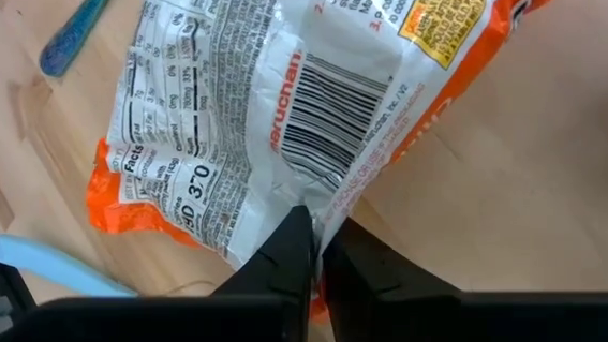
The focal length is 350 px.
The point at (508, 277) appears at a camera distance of 11.7 cm.
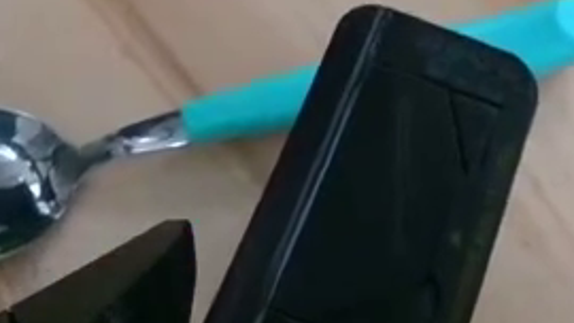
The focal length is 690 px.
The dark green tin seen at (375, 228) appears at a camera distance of 9.6 cm.
